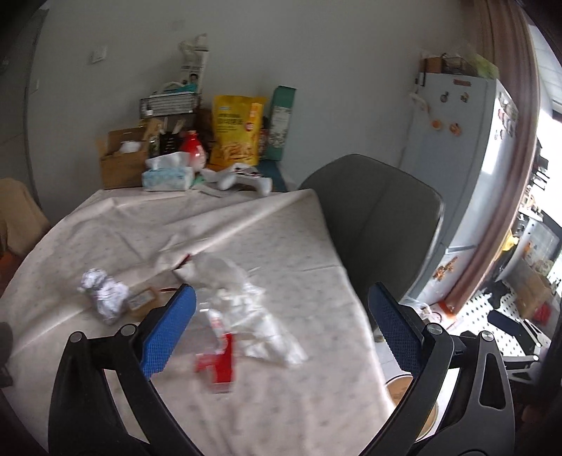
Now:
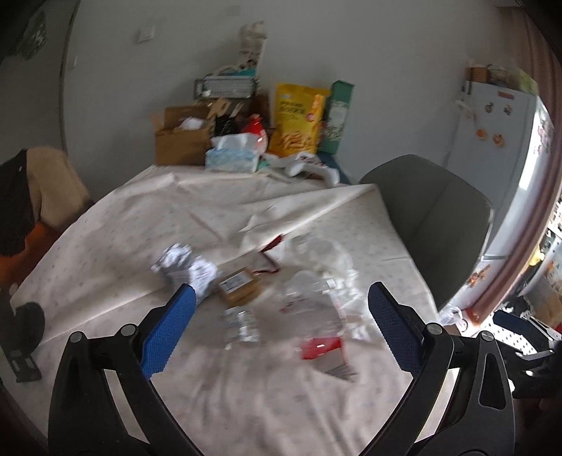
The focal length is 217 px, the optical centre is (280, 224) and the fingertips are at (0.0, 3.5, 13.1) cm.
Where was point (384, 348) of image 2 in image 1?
[288, 367]
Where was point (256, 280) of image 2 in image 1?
[157, 298]
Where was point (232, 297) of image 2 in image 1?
[137, 314]
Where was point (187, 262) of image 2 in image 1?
[102, 284]
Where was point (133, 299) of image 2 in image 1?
[70, 316]
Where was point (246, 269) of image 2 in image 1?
[151, 288]
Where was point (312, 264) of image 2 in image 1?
[210, 281]
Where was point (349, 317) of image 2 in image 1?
[242, 335]
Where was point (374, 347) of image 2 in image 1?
[274, 365]
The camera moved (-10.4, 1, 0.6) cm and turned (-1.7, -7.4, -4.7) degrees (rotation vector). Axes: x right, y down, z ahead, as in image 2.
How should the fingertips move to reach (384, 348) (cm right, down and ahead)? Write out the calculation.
Same point in image 1: (288, 367)
Lens distortion: too large to triangulate
Depth by eye ≈ 20.9 cm
Right of the camera ≈ 12.6 cm
Down from the camera ≈ 15.1 cm
From the fingertips = (right, down, depth) - fingertips = (12.6, 15.1, 20.9) - (0.0, 3.5, 13.1) = (12.6, 11.6, 7.8) cm
Is that point where the fingertips would close? no
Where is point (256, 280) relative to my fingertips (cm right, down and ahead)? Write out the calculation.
Same point in image 1: (157, 298)
Lens distortion: too large to triangulate
Depth by eye ≈ 24.7 cm
Right of the camera = (x - centre x) · depth / focal length = (256 - 280) · 24.7 / 217 = -2.7 cm
Down from the camera = (y - centre y) · depth / focal length = (280 - 224) · 24.7 / 217 = 6.4 cm
From the fingertips = (right, down, depth) - fingertips = (-2.7, 6.4, 24.7) - (0.0, 3.5, 13.1) = (-2.7, 2.9, 11.6) cm
Is that point where the fingertips would close? no
